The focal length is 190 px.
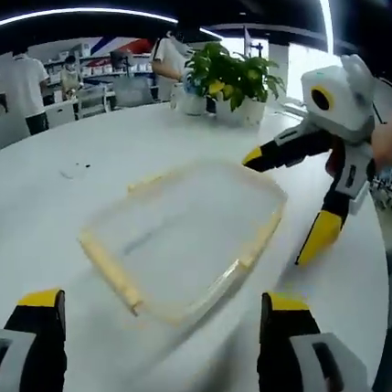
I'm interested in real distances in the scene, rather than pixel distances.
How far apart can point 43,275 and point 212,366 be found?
0.625ft

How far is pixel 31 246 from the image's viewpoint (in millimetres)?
174

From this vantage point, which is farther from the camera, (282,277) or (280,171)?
(280,171)

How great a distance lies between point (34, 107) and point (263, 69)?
8.005 ft

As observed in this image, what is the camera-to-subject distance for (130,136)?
531mm

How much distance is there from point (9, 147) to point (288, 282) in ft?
3.256

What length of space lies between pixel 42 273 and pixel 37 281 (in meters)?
0.013

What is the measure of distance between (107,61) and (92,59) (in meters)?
0.432

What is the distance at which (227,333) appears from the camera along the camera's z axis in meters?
0.132

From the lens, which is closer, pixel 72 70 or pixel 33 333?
pixel 33 333

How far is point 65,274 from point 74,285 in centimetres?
1.9

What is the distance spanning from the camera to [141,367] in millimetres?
99

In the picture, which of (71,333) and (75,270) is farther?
(75,270)

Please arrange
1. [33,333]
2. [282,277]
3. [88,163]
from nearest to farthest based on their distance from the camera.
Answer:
[33,333] → [282,277] → [88,163]

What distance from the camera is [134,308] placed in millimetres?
84

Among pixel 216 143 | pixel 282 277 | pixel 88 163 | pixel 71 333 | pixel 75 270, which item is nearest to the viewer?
pixel 71 333

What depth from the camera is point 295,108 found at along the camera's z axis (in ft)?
10.552

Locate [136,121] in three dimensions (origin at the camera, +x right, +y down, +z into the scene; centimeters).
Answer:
(-22.9, -30.3, 70.8)

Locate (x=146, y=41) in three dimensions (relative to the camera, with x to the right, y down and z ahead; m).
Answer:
(-1.218, -4.583, 4.224)

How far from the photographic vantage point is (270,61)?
21.88 inches

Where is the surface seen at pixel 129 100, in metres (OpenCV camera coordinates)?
(-0.816, -1.241, 2.178)

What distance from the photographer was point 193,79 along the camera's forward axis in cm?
71.3

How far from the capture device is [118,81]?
204.1 cm
